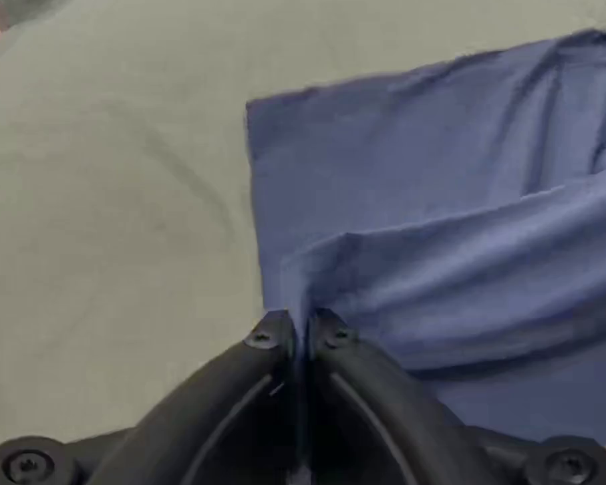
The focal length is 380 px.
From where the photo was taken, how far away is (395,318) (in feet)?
0.568

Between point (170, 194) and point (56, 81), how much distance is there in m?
0.364

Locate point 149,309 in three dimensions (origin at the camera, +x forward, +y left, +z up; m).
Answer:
(0.245, 0.102, -0.049)

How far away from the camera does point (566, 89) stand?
10.37 inches

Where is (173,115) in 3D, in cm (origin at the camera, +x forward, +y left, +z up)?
(34.9, 13.1, 12.3)

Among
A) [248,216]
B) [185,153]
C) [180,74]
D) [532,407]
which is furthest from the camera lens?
[180,74]

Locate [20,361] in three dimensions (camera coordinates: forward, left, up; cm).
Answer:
(23.6, 21.2, -10.5)

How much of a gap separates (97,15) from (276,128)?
0.569 metres

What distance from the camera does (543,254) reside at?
163 mm

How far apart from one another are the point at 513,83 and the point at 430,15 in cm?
15.2

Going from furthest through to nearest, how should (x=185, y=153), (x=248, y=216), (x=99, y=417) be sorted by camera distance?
(x=185, y=153)
(x=248, y=216)
(x=99, y=417)

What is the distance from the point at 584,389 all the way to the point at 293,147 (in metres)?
0.257

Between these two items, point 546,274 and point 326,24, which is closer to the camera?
point 546,274

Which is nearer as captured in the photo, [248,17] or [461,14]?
[461,14]

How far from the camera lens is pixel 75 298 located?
0.845 feet

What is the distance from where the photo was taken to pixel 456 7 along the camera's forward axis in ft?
1.199

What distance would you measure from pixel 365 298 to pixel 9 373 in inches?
10.69

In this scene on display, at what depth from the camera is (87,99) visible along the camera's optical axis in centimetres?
40.3

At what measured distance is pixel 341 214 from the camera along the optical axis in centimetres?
25.4

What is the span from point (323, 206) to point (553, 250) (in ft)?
0.491

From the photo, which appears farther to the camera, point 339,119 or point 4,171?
point 4,171

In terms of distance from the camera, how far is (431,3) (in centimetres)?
37.8

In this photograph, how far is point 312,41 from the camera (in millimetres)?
372
